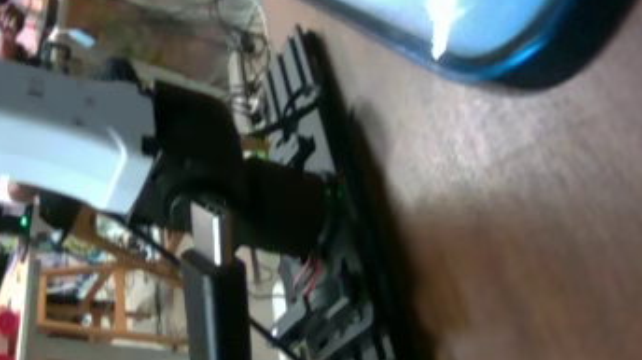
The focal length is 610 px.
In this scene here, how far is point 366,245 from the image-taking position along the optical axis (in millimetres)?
396

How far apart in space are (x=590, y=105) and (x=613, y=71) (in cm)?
1.7

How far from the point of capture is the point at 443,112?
1.305 feet

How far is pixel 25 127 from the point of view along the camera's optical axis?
29.3 cm

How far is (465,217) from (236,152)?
0.137 metres

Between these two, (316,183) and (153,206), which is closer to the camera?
(153,206)

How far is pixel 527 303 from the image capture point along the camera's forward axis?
315 millimetres

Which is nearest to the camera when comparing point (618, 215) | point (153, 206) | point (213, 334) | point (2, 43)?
point (213, 334)

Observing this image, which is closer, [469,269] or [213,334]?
[213,334]

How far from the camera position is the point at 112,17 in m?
2.085

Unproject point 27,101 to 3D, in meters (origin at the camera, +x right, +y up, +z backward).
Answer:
(-0.151, 0.041, -0.295)

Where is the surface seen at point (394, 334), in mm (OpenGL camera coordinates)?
(42, -91, -360)

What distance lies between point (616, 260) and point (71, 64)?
6.172 feet

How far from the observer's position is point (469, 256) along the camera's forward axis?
35.1 cm

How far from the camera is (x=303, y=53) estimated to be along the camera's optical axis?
1.698ft

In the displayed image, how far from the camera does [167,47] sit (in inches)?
85.15

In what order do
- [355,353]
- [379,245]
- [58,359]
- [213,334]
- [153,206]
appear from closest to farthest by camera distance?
[213,334] < [153,206] < [355,353] < [379,245] < [58,359]

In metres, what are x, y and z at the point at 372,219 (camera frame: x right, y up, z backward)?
(0.033, -0.027, -0.419)

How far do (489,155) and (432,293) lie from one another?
3.36 inches

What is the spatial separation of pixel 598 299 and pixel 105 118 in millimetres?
255

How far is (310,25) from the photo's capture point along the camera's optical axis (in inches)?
22.37

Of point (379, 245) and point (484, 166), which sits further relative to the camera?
point (379, 245)

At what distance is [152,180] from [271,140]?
19.4 cm
